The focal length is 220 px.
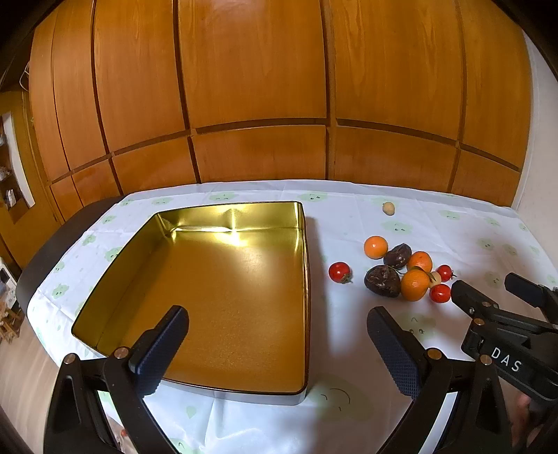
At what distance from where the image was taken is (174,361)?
0.622 feet

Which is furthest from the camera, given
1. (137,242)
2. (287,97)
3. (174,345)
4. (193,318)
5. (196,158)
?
(196,158)

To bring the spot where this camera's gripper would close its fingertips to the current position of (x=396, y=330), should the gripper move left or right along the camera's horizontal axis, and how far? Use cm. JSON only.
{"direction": "right", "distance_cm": 5.2}

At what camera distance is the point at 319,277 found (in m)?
0.28

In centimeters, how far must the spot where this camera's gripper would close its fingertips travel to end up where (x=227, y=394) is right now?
9.1

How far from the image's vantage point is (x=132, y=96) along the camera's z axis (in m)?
0.43

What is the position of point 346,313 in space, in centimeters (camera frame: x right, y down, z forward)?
(8.0, 8.2, 23.2)

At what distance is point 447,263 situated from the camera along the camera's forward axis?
280mm

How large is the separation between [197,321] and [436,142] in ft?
2.19

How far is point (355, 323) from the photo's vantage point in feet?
0.72

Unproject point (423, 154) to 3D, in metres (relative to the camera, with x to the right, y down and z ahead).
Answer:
(0.396, -0.241, 0.446)

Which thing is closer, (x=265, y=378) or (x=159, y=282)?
(x=265, y=378)

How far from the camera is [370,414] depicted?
136 mm

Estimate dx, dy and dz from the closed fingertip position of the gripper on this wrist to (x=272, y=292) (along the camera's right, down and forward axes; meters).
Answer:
(-0.005, 0.027, 0.134)

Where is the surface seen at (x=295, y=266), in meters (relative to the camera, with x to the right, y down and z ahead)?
(0.025, 0.032, 0.297)

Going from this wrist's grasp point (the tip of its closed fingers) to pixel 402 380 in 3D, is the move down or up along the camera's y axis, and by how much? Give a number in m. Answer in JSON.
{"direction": "down", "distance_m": 0.020}

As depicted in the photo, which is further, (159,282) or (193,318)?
(159,282)

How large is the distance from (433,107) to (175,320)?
25.61 inches

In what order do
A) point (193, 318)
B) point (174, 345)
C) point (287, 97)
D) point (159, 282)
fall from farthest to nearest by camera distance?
point (287, 97) → point (159, 282) → point (193, 318) → point (174, 345)

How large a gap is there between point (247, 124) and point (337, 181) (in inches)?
11.11

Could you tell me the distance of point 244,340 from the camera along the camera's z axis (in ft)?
0.70

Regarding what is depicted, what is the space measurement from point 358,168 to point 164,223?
482 millimetres

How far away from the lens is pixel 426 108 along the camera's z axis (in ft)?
1.20

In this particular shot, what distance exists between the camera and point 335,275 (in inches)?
10.26

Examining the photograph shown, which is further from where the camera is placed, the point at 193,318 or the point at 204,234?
the point at 204,234

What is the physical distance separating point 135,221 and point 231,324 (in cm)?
40.5

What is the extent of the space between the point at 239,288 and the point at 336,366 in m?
0.15
